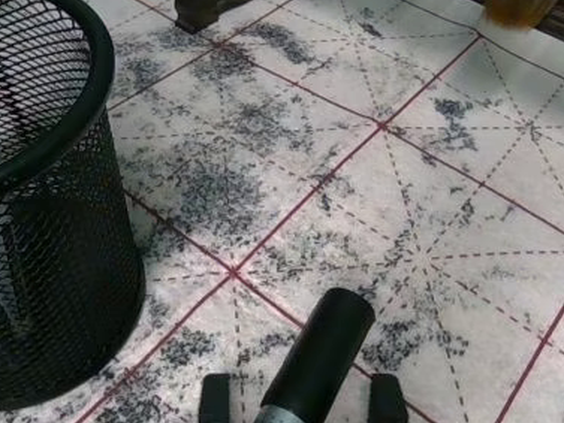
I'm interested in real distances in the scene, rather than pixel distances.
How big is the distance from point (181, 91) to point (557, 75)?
0.615 feet

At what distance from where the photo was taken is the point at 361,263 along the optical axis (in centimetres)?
21.6

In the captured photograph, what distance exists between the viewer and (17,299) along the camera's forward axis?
0.467 feet

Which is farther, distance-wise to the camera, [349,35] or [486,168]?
[349,35]

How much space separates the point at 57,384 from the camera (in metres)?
0.175

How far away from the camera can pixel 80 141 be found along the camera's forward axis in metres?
0.124

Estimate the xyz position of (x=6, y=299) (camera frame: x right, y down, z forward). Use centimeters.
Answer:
(-6.6, 2.1, 14.0)

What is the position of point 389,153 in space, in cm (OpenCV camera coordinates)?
(4.6, -2.5, 25.3)

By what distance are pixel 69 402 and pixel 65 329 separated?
0.031 meters

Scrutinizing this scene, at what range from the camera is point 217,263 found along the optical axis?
0.213 m

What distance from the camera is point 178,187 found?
0.234 metres

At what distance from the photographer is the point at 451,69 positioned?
0.294m

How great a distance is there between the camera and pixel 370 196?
0.237m

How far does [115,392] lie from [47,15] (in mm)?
113

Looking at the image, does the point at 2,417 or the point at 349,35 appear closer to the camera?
the point at 2,417

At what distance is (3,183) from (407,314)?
14.1 cm

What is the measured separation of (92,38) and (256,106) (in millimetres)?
133

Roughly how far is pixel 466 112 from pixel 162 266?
6.18 inches

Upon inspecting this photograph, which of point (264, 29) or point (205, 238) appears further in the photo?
point (264, 29)

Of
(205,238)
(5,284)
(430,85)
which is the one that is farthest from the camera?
(430,85)

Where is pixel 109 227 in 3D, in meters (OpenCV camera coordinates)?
(-0.048, 0.005, 0.163)

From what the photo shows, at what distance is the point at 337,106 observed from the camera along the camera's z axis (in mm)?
271

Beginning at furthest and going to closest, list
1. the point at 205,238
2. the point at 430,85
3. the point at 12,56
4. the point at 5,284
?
the point at 430,85, the point at 205,238, the point at 12,56, the point at 5,284
